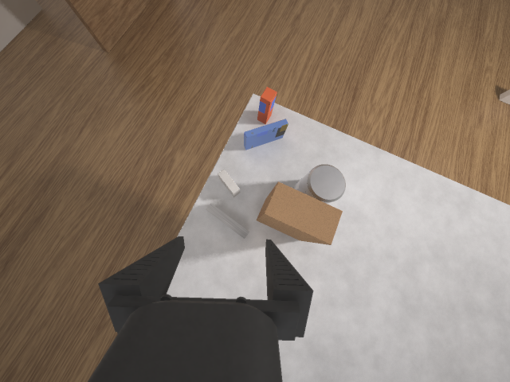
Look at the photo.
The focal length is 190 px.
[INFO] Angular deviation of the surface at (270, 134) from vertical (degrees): 0°
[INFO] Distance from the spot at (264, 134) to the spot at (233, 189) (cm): 14cm
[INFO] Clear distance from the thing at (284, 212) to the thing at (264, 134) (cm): 13cm
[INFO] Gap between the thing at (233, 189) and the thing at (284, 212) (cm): 6cm
